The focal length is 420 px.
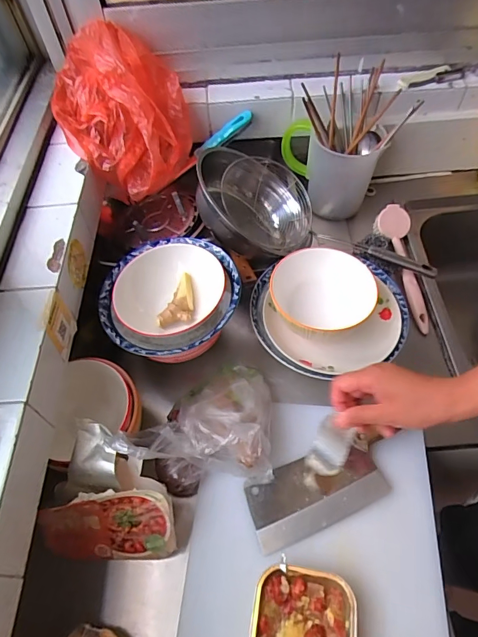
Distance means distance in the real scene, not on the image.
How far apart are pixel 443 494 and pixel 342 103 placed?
2.396 ft

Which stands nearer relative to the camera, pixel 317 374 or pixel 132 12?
pixel 317 374

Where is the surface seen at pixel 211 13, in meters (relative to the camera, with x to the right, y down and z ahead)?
(-0.045, -0.506, 0.694)

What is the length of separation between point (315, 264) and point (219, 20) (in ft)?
1.487

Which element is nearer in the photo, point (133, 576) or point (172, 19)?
point (133, 576)

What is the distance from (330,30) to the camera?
721 mm

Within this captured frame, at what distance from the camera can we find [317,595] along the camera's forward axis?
467mm

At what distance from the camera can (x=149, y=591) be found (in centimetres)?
50.5

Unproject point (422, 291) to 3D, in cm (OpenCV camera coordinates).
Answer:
(31.2, -4.5, 71.0)

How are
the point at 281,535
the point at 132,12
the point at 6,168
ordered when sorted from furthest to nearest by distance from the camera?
1. the point at 132,12
2. the point at 6,168
3. the point at 281,535

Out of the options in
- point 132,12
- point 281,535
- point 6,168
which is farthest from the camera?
point 132,12

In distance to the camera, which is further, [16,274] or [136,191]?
[136,191]

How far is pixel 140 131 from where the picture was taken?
2.164ft

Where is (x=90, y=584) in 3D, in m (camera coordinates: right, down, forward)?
(-0.222, 0.398, 0.627)

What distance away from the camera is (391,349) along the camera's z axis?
1.918ft

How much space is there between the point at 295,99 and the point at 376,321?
17.08 inches

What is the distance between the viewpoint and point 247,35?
71.8cm

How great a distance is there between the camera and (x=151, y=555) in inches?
20.54

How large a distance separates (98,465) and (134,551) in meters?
0.121

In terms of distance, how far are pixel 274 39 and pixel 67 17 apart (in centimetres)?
35.1

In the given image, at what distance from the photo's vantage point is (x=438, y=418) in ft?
1.319

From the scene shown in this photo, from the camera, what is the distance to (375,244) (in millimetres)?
719

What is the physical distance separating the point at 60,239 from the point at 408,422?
1.579 ft
